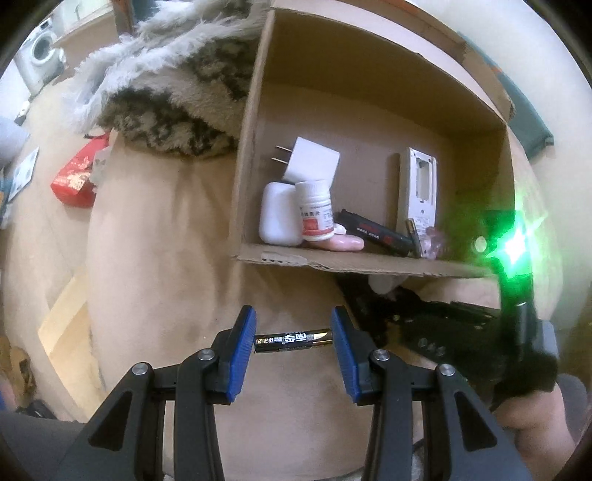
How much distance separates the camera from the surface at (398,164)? I'd say 0.228 metres.
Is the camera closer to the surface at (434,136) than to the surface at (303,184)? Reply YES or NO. NO
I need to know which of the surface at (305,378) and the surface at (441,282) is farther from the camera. It's the surface at (441,282).
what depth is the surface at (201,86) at 0.150 metres from the camera.
